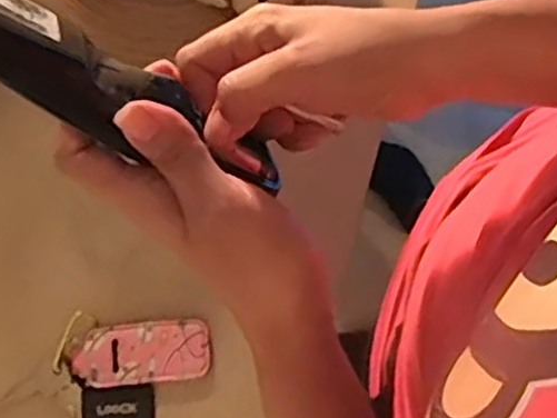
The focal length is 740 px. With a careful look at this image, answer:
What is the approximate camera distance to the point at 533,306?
0.810 feet

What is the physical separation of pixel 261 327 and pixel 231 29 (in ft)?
0.419

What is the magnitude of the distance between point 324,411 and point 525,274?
0.354 ft

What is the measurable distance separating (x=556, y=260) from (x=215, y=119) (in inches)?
5.75

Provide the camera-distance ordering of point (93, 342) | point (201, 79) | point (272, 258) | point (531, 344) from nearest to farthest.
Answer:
point (531, 344) → point (272, 258) → point (201, 79) → point (93, 342)

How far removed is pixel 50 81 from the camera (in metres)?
0.267

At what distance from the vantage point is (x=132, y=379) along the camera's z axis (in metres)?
0.526

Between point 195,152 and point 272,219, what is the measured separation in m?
0.040

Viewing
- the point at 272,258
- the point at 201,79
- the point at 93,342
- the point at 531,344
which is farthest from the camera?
the point at 93,342

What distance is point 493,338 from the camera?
0.253 metres

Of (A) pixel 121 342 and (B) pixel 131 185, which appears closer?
(B) pixel 131 185

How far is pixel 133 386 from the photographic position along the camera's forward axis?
530 mm

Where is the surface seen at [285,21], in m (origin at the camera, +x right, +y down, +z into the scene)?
(0.003, -0.079, 0.309)

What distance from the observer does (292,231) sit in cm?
30.0

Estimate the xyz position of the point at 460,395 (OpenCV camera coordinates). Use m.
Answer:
(0.060, 0.061, 0.248)

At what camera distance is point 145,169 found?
0.301 meters

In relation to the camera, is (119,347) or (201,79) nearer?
(201,79)

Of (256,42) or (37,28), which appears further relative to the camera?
(256,42)

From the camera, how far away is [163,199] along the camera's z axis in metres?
0.297

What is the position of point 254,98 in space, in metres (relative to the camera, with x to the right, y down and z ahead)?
(-0.010, -0.045, 0.299)

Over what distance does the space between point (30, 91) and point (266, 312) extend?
0.124 m

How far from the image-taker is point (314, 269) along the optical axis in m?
0.307

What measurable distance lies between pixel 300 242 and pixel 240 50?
0.292 feet
